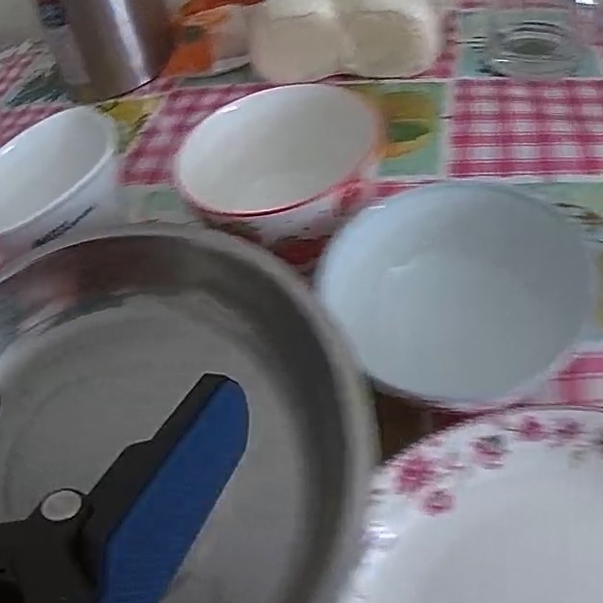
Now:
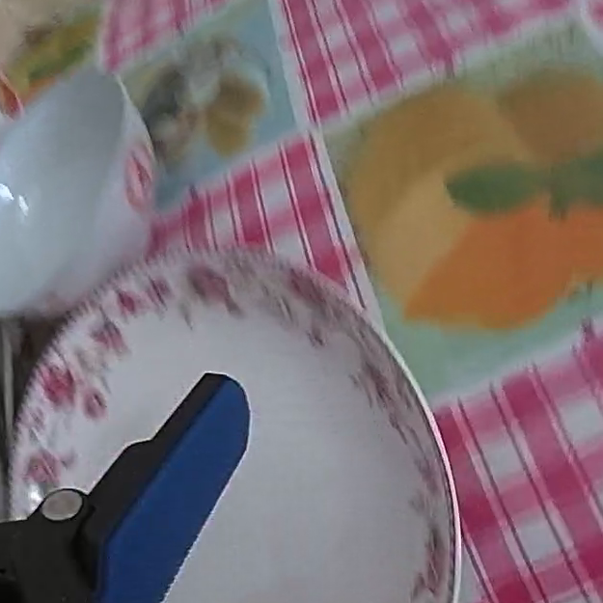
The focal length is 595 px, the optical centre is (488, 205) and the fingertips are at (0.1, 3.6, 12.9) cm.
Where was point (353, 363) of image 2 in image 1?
out of view
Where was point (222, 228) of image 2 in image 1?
[602, 393]
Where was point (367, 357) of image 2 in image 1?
out of view
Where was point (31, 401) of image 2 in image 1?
[383, 477]
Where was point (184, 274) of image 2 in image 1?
out of view
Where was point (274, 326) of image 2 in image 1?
out of view
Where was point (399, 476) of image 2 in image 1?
out of view
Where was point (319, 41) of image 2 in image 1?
out of view
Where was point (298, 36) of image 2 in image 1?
out of view
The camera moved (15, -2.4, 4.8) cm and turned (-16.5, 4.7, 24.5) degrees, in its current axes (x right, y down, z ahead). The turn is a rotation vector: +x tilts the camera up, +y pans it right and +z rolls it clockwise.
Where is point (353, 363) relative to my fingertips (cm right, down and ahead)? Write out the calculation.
In image 1: out of view, so can't triangulate
Depth ≈ 16.9 cm
Right of the camera ≈ -4.0 cm
Down from the camera ≈ 4.7 cm
From the fingertips = (right, down, depth) - fingertips = (-4.0, 4.7, 16.9) - (0.1, 3.6, 12.9) = (-4.1, 1.1, 4.0) cm
If I closed now, would that point be between the fingertips? no
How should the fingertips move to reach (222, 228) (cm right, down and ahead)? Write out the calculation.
In image 1: (602, 393)
Lens distortion: too large to triangulate
Depth ≈ 22.1 cm
Right of the camera ≈ -10.6 cm
Down from the camera ≈ 0.9 cm
From the fingertips = (right, down, depth) - fingertips = (-10.6, 0.9, 22.1) - (0.1, 3.6, 12.9) = (-10.7, -2.7, 9.2) cm
If I closed now, would that point be between the fingertips? no
